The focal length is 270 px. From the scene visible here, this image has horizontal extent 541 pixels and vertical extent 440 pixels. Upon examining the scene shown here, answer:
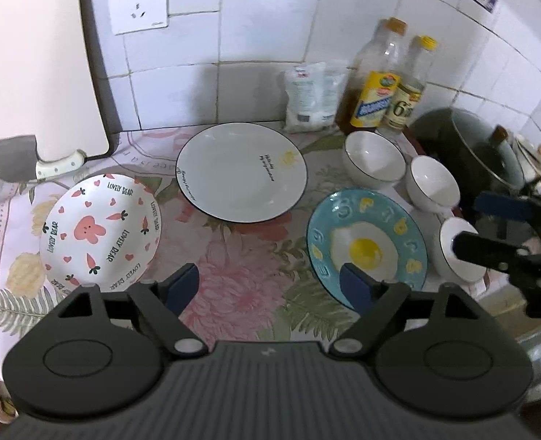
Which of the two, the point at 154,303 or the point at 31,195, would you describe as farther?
the point at 31,195

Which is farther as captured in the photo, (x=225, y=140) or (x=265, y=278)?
(x=225, y=140)

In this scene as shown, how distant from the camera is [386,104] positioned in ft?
1.510

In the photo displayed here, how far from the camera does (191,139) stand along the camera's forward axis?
40.9 centimetres

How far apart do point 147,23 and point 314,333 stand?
0.481 m

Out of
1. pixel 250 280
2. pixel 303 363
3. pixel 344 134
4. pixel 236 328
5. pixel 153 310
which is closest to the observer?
pixel 303 363

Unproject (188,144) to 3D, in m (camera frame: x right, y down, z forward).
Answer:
(-0.128, -0.118, 0.405)

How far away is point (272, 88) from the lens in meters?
0.450

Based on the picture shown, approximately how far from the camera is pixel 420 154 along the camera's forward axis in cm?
53.8

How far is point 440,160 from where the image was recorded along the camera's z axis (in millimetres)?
523

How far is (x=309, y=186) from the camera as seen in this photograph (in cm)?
44.1

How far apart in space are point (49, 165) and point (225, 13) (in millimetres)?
390

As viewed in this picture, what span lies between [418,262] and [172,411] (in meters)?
0.404

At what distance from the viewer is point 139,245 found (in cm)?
35.2

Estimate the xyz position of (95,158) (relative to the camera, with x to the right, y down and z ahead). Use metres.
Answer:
(-0.310, -0.105, 0.403)

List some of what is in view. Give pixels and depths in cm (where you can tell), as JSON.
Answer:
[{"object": "cutting board", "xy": [35, 63]}, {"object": "dark pot", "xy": [482, 154], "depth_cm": 43.7}, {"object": "cleaver", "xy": [13, 158]}, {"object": "white bag", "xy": [313, 96], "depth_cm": 43.6}, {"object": "rabbit-print plate", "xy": [100, 230], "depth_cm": 35.1}, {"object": "blue fried-egg plate", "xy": [368, 245], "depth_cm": 39.5}]

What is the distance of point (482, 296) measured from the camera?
373 millimetres
